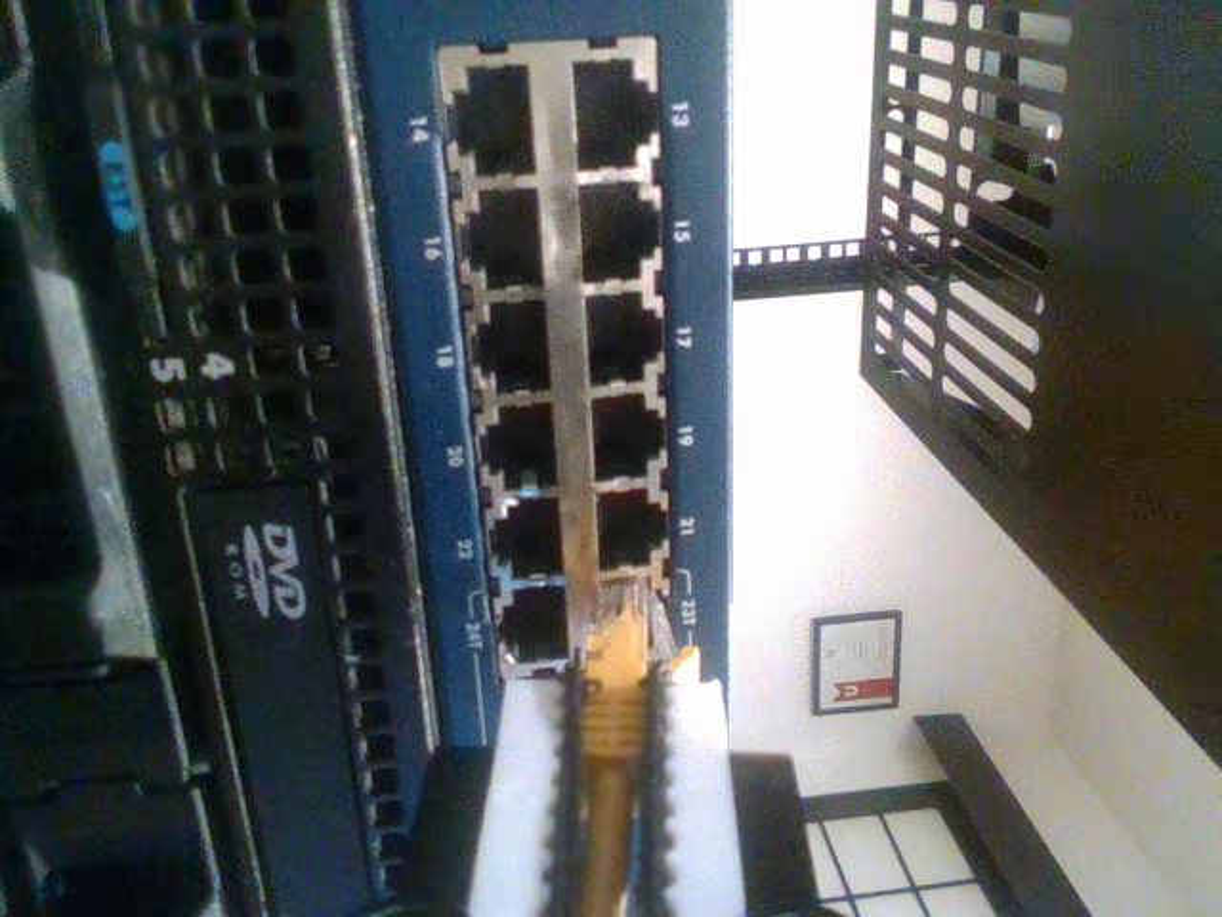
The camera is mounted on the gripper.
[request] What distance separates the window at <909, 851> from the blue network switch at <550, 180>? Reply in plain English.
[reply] About 3721 mm, straight-line.
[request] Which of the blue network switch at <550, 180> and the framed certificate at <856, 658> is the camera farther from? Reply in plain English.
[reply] The framed certificate is further away.
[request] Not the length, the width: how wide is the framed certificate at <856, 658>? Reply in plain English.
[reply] Approximately 263 mm.
